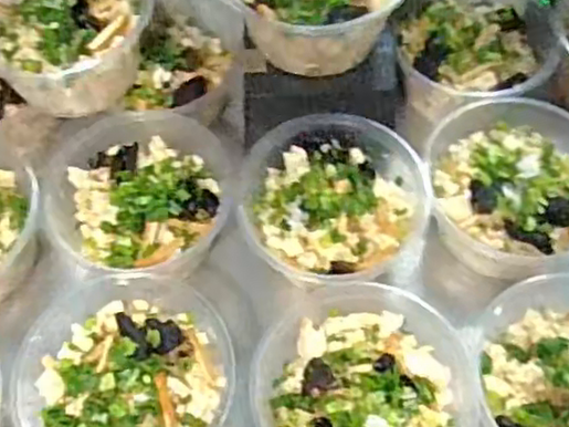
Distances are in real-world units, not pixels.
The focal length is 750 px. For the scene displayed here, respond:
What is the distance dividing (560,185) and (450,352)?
0.188 metres

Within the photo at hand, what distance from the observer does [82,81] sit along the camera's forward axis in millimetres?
660

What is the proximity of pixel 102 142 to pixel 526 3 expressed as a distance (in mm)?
483

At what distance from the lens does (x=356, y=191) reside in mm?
663

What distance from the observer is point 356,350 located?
24.05 inches

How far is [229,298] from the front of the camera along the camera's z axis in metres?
0.696

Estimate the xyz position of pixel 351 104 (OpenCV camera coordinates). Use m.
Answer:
(0.064, -0.104, 0.711)

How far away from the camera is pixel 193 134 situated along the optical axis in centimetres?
70.1

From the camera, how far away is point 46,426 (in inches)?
22.95

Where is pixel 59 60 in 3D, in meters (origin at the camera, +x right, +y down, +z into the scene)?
(-0.199, -0.135, 0.652)

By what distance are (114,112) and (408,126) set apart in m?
0.300

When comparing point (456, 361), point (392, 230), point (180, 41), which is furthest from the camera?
point (180, 41)

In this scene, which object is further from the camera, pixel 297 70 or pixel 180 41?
pixel 180 41

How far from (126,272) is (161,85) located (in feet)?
0.648

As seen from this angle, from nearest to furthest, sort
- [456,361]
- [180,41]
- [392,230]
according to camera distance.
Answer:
[456,361], [392,230], [180,41]

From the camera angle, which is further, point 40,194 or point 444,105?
point 444,105

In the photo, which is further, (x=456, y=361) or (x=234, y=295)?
(x=234, y=295)

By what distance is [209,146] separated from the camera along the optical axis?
701 millimetres

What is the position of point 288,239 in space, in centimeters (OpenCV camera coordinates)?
(0.4, 2.3, 65.6)

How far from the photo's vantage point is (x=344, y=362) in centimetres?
60.6

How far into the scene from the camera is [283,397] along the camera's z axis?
595 millimetres

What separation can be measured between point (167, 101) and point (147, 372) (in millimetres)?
278

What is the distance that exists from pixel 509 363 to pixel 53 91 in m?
0.450
